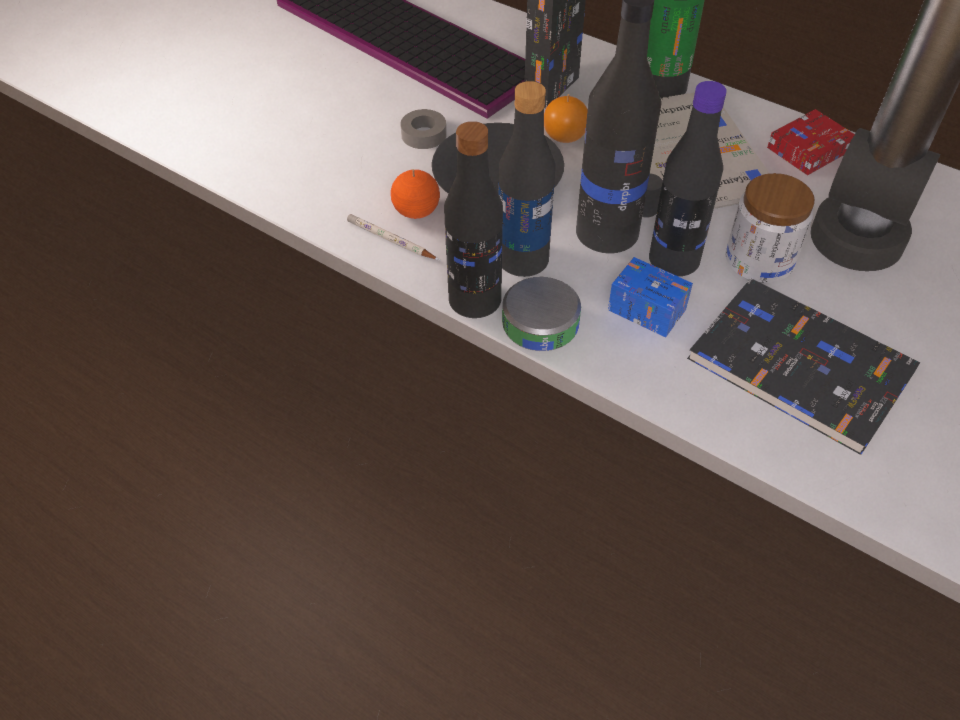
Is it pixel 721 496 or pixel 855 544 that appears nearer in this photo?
pixel 855 544

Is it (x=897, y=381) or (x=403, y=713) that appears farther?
(x=403, y=713)

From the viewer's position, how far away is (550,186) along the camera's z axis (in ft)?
3.228

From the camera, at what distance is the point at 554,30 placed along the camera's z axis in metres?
1.186

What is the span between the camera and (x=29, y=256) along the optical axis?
196.5 cm

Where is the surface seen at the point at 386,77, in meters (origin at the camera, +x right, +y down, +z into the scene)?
(-0.133, -0.402, 1.321)

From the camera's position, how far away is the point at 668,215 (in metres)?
1.011

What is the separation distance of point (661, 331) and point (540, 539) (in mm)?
629

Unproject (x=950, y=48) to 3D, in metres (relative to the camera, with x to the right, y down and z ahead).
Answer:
(0.456, -0.302, 0.900)

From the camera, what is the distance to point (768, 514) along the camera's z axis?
1.563 m

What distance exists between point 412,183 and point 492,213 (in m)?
0.202

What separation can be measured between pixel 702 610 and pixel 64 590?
1015mm

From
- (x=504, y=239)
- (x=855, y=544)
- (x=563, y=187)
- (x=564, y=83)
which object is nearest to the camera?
(x=855, y=544)

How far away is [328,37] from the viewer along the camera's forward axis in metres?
1.387

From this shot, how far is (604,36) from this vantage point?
8.108ft

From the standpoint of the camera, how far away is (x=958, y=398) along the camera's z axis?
95.8cm

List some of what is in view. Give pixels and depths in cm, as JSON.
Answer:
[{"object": "box", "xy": [649, 296], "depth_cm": 99.1}, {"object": "keyboard", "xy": [421, 48], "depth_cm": 133.9}]

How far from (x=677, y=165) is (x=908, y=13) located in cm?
198.2
